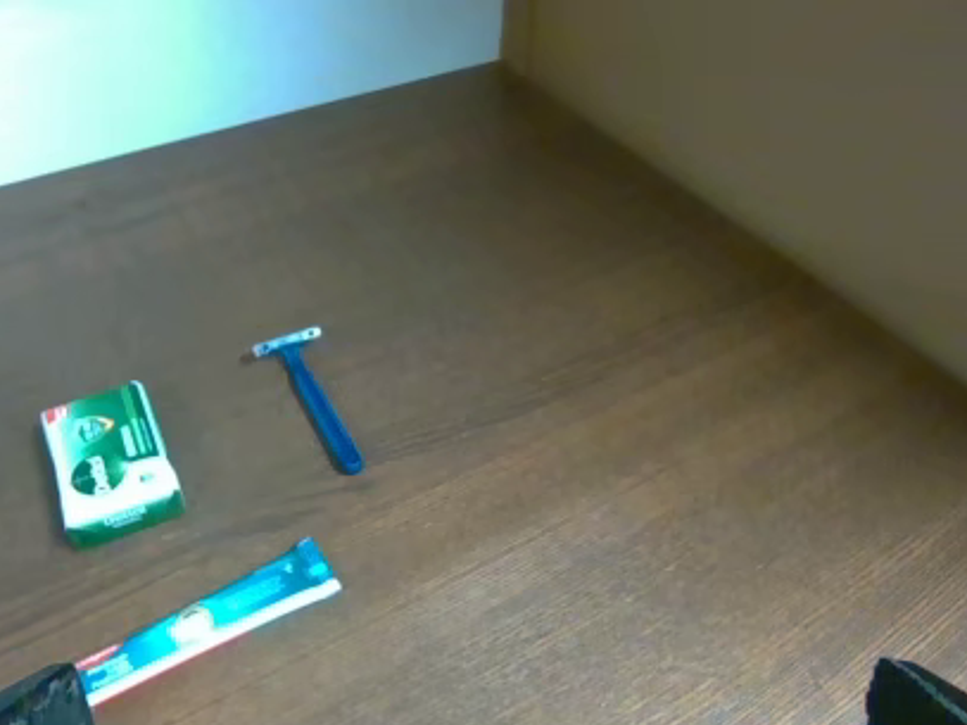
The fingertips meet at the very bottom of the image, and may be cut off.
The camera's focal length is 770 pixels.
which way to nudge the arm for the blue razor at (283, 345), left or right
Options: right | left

left

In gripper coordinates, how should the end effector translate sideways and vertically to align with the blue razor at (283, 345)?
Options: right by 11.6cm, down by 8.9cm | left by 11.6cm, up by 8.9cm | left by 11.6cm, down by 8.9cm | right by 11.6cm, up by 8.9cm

left by 11.6cm, down by 8.9cm

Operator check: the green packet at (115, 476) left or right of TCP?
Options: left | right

left

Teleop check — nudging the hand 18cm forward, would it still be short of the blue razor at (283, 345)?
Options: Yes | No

Yes

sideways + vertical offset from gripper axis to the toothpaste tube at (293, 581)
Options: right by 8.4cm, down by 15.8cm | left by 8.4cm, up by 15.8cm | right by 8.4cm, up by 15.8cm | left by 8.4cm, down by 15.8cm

left by 8.4cm, down by 15.8cm

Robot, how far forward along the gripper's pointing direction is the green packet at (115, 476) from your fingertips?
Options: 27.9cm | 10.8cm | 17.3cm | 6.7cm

27.9cm

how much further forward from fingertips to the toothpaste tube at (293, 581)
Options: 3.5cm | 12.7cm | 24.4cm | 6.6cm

24.4cm

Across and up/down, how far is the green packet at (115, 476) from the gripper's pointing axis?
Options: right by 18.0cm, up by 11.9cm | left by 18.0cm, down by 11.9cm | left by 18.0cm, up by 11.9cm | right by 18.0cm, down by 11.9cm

left by 18.0cm, down by 11.9cm

